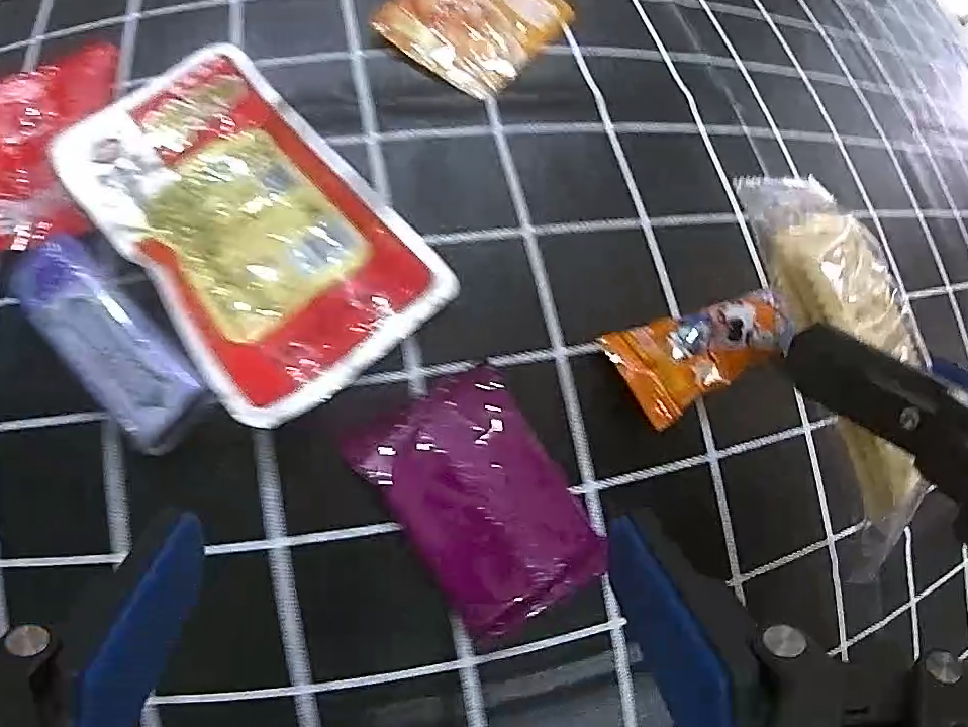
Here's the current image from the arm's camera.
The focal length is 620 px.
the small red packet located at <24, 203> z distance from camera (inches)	7.9
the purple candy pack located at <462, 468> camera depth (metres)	0.189
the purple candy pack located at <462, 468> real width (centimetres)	5.1
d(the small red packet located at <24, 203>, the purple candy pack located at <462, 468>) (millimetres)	187
